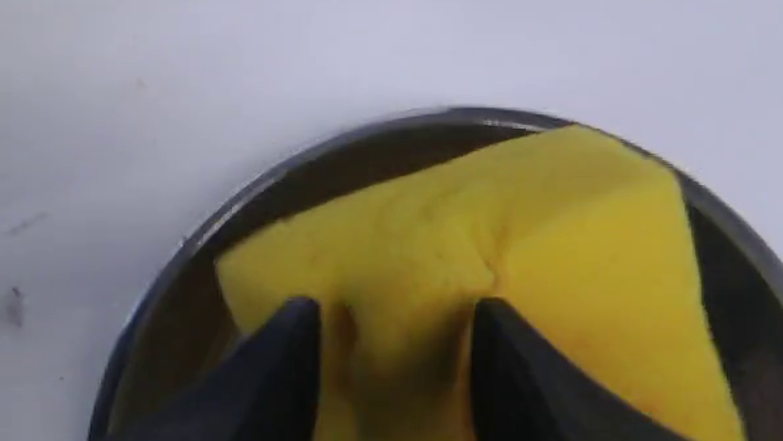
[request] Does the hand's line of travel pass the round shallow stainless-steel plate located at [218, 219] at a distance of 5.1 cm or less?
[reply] no
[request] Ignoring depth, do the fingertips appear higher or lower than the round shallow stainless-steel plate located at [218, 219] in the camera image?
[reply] lower
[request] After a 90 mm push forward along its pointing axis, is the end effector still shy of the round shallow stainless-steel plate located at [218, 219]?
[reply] yes
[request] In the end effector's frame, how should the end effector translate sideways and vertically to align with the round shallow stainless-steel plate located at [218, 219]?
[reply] left: 6.8 cm, down: 2.5 cm
